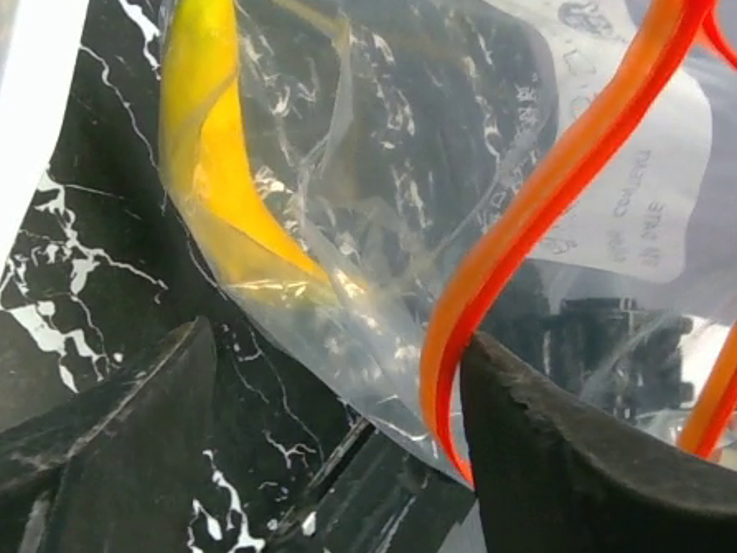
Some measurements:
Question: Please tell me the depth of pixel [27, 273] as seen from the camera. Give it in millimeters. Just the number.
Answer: 308

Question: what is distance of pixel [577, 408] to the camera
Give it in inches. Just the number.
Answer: 3.8

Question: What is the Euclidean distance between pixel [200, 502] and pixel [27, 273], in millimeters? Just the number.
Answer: 151

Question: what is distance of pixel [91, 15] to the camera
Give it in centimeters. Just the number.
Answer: 33.3

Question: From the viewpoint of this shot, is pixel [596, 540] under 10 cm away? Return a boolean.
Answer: true

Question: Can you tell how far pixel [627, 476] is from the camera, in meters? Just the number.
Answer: 0.073

